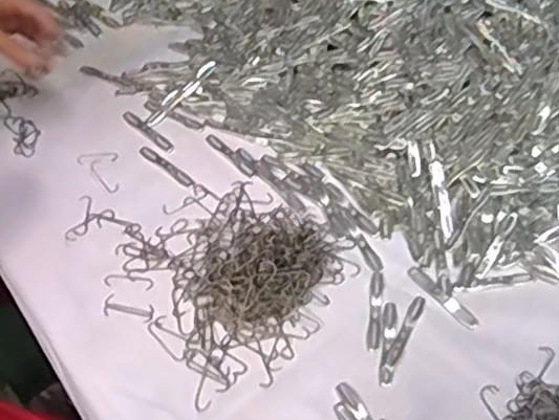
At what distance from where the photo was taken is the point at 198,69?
69.2cm

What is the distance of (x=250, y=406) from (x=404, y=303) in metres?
0.150

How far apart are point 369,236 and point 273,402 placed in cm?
16.9

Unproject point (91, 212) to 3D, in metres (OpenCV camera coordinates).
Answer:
(-0.169, 0.002, 0.597)

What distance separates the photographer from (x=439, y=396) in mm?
493

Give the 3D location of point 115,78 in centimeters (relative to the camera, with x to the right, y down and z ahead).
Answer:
(-17.1, -13.8, 69.4)

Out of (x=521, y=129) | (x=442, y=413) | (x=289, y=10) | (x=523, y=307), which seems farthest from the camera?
(x=289, y=10)

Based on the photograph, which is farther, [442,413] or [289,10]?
[289,10]

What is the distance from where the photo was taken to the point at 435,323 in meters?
0.528

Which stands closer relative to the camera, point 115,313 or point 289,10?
point 115,313

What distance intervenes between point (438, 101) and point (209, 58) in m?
0.245

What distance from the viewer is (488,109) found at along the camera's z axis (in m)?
0.598

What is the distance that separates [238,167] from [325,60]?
0.478 feet

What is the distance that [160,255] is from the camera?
569 millimetres

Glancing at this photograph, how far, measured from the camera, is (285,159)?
2.064 ft

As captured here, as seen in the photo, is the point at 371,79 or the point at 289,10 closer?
the point at 371,79

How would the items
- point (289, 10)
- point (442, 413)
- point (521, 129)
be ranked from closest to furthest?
point (442, 413), point (521, 129), point (289, 10)

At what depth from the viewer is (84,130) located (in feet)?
2.147

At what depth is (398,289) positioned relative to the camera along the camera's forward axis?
54.7 cm

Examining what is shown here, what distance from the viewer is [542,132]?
23.98 inches

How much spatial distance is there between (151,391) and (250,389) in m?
0.074

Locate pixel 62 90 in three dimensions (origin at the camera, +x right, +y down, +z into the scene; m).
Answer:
(-0.225, -0.124, 0.689)

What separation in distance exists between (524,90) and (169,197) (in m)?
0.337
